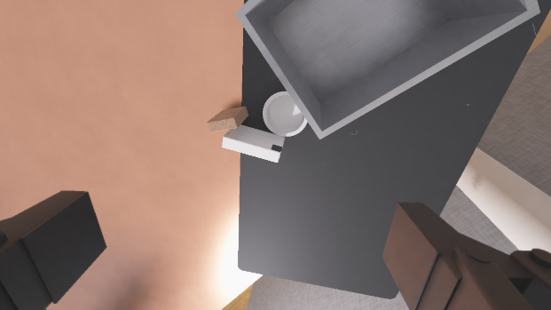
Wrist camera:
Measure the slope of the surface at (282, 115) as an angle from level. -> ~0°
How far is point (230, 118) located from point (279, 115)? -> ~0.069 m
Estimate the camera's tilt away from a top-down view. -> ~28°
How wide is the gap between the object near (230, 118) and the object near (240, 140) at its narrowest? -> ~0.007 m
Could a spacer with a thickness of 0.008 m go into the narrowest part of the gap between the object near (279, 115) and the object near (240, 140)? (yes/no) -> no
